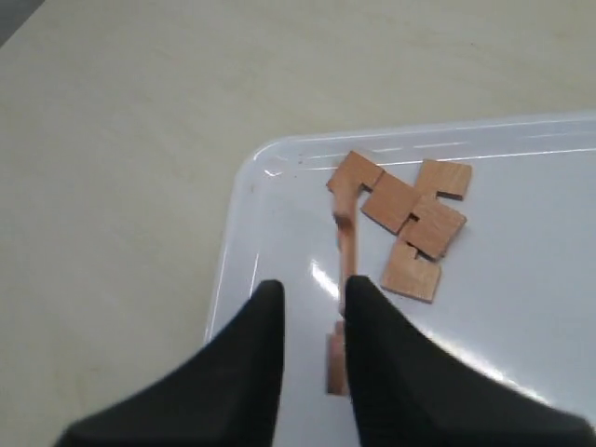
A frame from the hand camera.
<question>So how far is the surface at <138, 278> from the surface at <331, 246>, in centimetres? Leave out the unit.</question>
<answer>12.3</answer>
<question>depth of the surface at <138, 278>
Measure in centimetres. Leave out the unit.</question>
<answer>28.4</answer>
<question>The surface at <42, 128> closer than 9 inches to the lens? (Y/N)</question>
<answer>N</answer>
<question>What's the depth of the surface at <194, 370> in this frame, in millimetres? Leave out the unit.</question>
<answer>74</answer>
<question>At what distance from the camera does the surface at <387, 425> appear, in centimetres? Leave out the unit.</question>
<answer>6.5</answer>
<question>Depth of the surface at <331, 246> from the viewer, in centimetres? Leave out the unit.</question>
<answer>25.3</answer>
